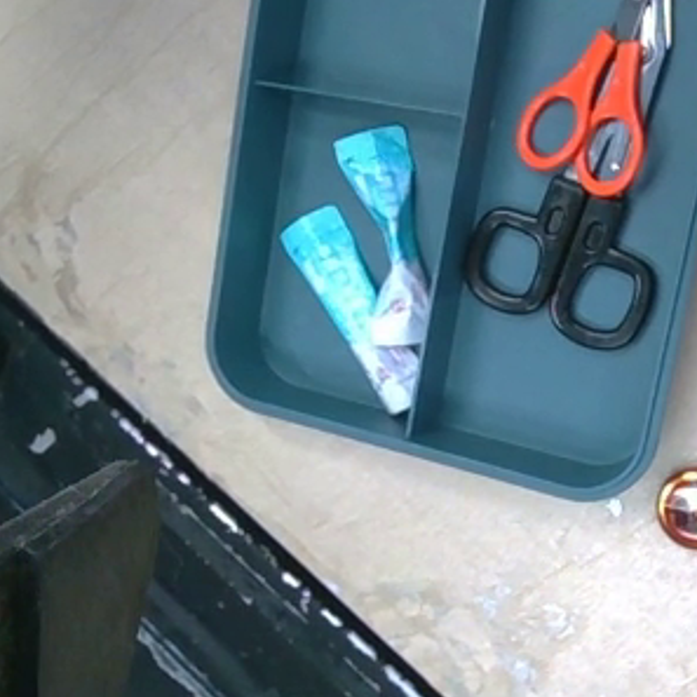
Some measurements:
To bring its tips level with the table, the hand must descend 18.8 cm.
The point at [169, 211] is 0.0 cm above the table.
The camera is 32.5 cm above the table.
